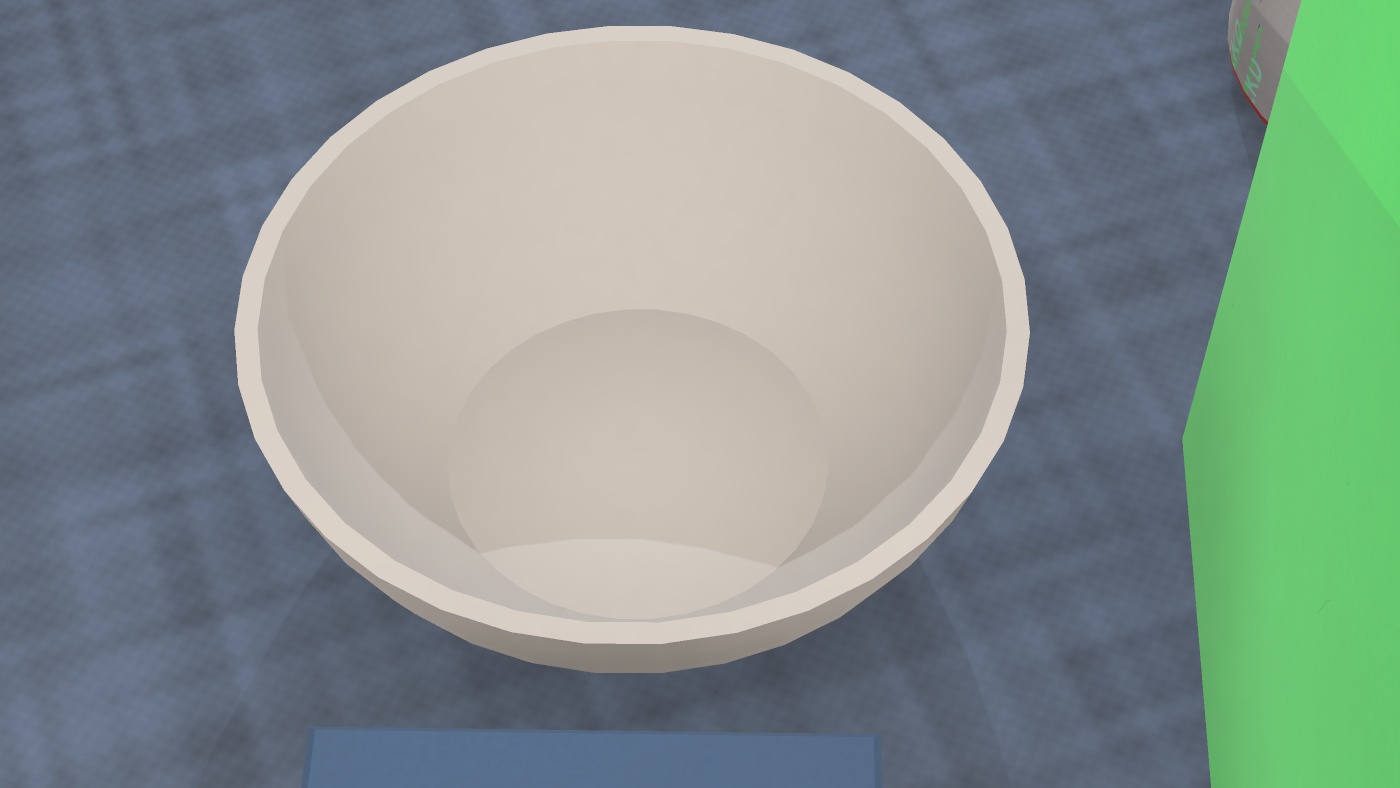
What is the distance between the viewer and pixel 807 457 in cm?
34.3

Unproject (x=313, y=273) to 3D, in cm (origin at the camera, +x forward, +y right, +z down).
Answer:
(33.1, -5.3, -1.7)

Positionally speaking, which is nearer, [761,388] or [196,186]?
[761,388]

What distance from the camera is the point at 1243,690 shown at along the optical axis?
0.298 metres

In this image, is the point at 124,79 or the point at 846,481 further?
the point at 124,79

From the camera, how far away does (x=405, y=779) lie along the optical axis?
0.250 metres

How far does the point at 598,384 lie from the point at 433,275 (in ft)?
0.094

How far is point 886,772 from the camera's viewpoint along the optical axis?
318 mm

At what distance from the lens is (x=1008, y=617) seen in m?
0.332

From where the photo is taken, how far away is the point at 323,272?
0.333 metres

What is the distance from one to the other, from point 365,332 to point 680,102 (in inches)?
2.24

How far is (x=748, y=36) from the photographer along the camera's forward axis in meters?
0.400

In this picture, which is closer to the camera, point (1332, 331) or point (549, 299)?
point (1332, 331)

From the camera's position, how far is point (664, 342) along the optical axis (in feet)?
1.168

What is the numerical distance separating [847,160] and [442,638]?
3.50 inches

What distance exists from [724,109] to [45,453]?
0.110 m

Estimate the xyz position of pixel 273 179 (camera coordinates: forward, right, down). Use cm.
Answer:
(38.1, -6.8, -3.4)
